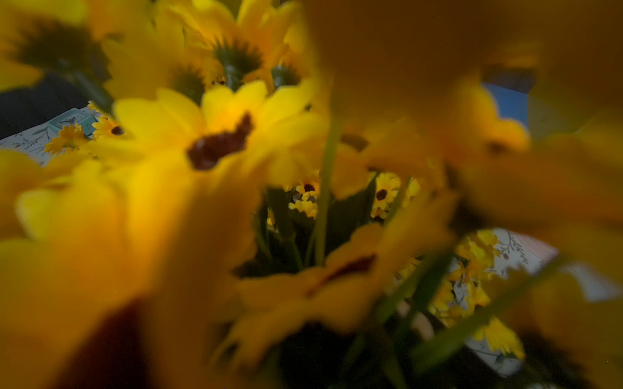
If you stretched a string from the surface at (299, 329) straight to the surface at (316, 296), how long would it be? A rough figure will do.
1 cm
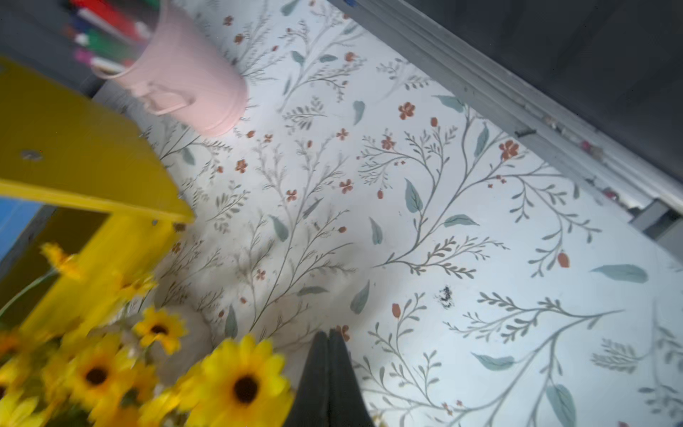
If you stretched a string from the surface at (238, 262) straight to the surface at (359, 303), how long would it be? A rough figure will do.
14 cm
